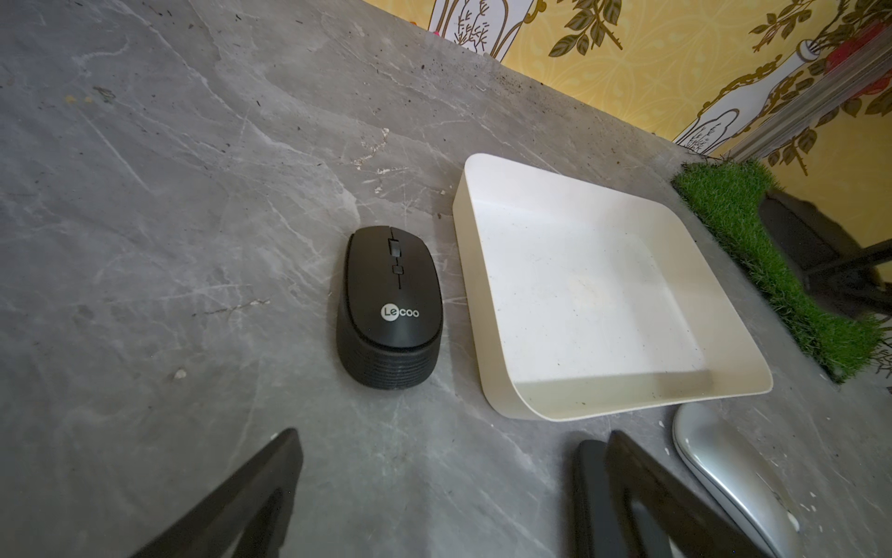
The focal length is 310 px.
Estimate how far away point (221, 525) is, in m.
0.07
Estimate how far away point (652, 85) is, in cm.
56.8
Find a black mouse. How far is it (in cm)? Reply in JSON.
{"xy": [391, 299], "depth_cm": 16.8}
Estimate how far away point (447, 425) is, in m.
0.18
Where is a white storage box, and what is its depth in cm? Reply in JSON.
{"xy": [608, 326], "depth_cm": 27.4}
